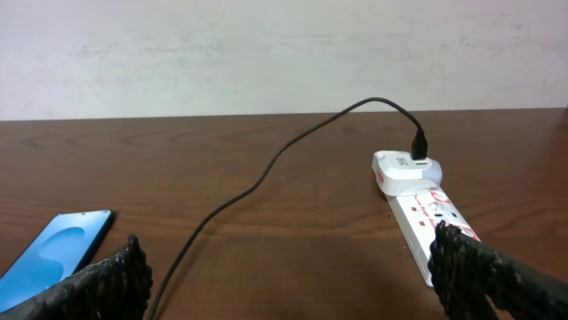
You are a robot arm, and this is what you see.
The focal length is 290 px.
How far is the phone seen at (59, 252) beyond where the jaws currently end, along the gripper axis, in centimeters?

16.2 centimeters

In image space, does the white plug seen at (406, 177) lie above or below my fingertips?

Above

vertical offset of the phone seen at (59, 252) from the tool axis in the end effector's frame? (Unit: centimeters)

Down: 14.7 centimeters

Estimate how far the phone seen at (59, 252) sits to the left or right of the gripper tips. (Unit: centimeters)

Left: 23.8 centimeters

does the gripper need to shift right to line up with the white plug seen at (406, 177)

Yes

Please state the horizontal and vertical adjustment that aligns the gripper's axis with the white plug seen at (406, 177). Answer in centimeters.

Right: 13.9 centimeters, down: 8.1 centimeters

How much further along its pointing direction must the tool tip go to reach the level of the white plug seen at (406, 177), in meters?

0.213 meters

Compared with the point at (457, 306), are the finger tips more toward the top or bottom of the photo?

Top

